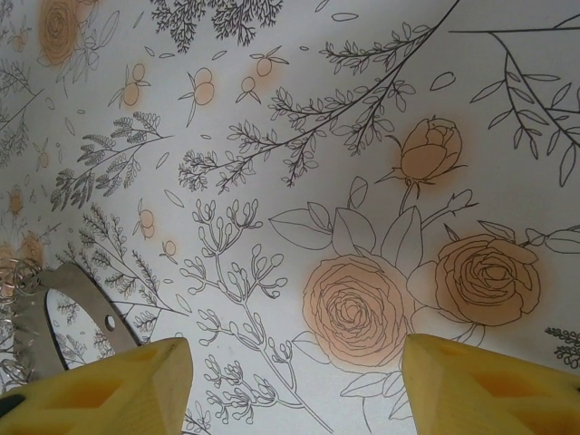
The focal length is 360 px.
- The strap at pixel (86,294) is it farther from camera than point (144,189)? (yes/no)
= yes
- what depth is point (26,391) at
Use inches. Number only.
= 2.6
- What distance separates point (448,204) from the camera in inches? Number only.
= 4.0
- Which is closest to the camera between point (245,150) and point (50,291)?
= point (245,150)
